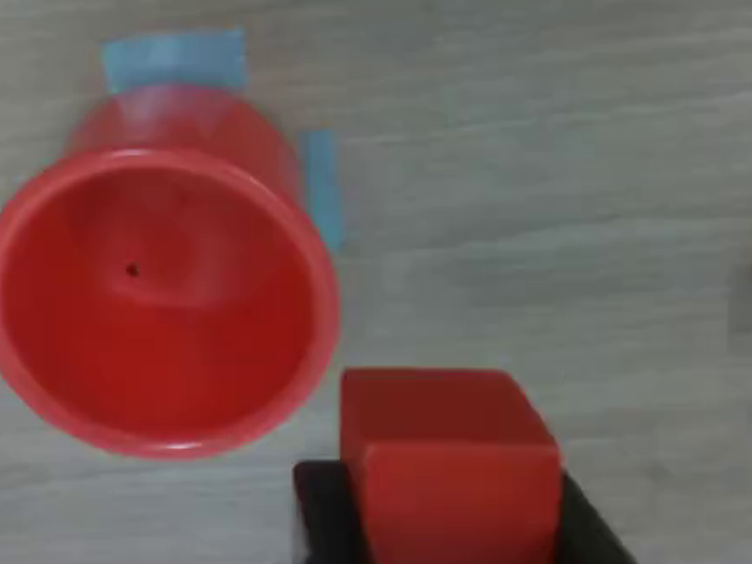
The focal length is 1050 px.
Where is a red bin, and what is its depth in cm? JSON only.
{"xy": [159, 288], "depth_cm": 35.0}
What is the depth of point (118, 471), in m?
0.390
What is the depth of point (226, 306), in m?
0.346
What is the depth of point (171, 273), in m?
0.347
